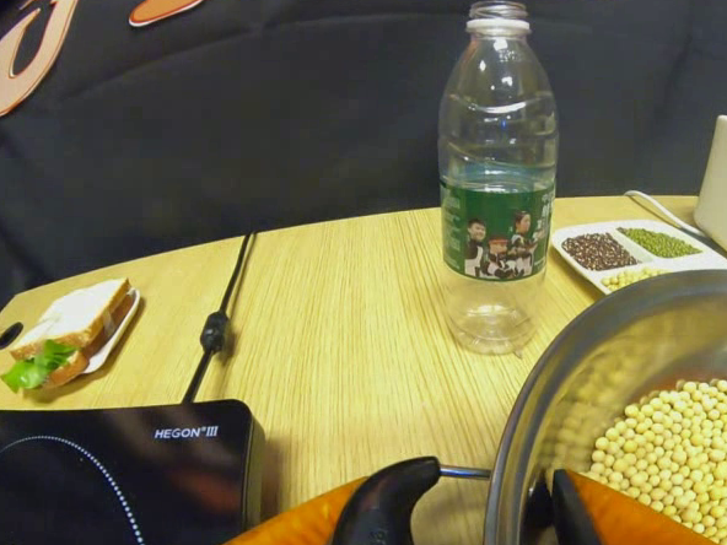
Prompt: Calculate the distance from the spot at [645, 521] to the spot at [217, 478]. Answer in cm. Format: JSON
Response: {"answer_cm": 14.8}

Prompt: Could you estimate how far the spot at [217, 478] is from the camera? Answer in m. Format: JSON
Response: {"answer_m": 0.128}

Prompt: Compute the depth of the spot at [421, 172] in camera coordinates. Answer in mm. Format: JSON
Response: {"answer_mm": 507}

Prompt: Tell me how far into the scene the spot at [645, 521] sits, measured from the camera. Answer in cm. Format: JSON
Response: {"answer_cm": 6.2}

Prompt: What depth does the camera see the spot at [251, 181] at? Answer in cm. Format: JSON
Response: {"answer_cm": 51.3}

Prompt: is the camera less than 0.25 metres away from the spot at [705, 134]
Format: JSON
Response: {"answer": false}

